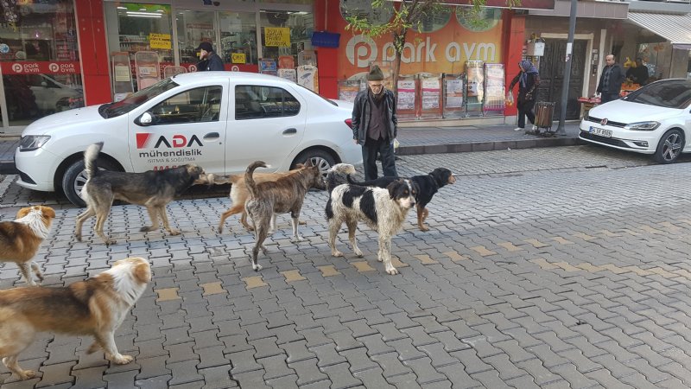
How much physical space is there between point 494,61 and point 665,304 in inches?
468

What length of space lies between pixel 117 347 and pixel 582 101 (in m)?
14.7

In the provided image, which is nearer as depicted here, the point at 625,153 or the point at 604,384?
the point at 604,384

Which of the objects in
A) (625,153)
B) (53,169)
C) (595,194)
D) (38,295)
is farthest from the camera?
(625,153)

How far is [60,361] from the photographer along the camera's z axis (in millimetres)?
3594

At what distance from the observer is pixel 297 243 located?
19.8ft

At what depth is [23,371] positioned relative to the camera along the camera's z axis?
3.37 m

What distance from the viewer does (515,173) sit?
32.9 feet

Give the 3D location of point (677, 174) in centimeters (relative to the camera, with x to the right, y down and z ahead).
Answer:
(652, -40, 1020)

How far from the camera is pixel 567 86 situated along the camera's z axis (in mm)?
12961

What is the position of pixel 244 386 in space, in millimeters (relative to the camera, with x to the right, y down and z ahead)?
(-656, 1241, 3355)

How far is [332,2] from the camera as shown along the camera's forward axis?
1305 cm

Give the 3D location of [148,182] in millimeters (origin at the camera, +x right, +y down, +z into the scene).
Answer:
(-2237, -133, 5914)

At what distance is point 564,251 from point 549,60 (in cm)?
1171

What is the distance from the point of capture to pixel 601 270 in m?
5.35

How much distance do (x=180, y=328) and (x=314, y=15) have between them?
1073 cm

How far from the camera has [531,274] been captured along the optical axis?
5.24 meters

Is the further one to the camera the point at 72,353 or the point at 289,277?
the point at 289,277

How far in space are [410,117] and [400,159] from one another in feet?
13.0

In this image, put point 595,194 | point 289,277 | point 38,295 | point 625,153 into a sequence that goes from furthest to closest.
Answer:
point 625,153, point 595,194, point 289,277, point 38,295

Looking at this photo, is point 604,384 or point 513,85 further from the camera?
point 513,85

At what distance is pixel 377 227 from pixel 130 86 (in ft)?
29.3

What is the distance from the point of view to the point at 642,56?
17.5 meters
